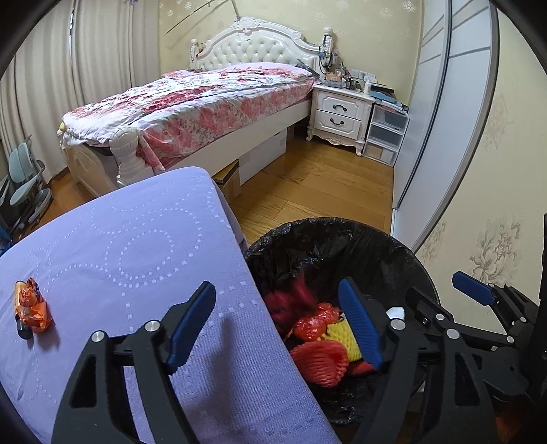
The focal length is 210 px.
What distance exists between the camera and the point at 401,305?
252mm

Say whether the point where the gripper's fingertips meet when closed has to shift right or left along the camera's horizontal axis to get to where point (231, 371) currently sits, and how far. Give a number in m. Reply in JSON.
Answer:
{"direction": "left", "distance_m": 0.025}

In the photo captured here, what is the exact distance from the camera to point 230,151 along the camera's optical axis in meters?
0.991

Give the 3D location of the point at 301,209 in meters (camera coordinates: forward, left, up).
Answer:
(1.184, -0.148, 0.117)

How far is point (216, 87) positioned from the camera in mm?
822

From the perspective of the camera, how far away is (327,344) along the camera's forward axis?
0.725ft

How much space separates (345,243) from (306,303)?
0.345 ft

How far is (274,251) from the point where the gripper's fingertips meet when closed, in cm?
14.5

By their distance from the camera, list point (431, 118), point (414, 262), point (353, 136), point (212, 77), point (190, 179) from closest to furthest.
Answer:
point (190, 179) → point (414, 262) → point (431, 118) → point (212, 77) → point (353, 136)

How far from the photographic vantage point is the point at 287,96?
1.211 m

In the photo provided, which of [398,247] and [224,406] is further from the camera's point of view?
[398,247]

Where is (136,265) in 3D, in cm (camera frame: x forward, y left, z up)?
(14.8, 11.7, -3.0)

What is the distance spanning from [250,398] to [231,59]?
2781 mm

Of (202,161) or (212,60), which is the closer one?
(202,161)

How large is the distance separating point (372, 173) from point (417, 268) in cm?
149.7

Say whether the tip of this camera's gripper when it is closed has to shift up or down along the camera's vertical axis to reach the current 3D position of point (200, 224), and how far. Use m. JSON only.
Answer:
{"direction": "up", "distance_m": 0.040}

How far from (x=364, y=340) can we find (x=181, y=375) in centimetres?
10.6

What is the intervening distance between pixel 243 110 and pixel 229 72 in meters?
0.958

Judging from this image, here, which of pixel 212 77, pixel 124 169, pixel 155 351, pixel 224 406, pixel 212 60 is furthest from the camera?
pixel 212 60

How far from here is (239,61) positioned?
1827mm

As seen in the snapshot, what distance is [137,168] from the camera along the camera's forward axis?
51.9 cm

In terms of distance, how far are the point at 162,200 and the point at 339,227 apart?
0.788 feet

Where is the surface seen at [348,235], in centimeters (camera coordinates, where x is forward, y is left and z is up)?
(30.0, -11.0, -0.8)

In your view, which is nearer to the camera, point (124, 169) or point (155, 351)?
point (155, 351)

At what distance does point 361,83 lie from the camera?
5.060 feet

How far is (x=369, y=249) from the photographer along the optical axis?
0.963ft

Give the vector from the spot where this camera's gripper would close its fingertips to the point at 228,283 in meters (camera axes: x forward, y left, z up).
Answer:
(0.012, 0.032, -0.003)
